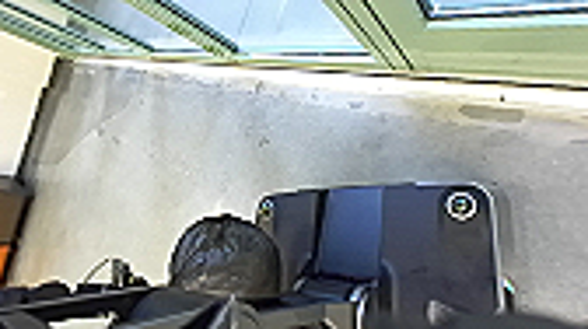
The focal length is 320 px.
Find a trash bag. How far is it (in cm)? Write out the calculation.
Pixel: (225, 257)
Opposite edges: (173, 255), (278, 255)
Size in pixels = 278 − 173 = 105 px
Physical size ≈ 21.1 cm
Distance = focal length × physical size ÷ size in pixels = 320 × 21.1 ÷ 105 = 64.3 cm
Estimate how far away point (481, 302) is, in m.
0.578
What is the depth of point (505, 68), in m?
0.825
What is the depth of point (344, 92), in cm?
117.7
